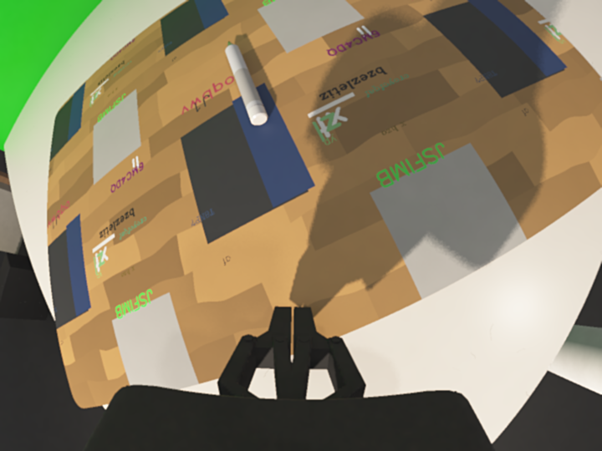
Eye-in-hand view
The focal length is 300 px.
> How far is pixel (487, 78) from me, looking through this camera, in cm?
17.5 cm.
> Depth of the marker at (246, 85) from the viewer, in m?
0.217 m.
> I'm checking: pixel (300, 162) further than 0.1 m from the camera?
Yep.
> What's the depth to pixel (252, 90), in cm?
21.5 cm.
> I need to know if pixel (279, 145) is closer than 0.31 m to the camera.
Yep.
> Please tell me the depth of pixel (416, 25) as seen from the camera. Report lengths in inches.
7.9 in.
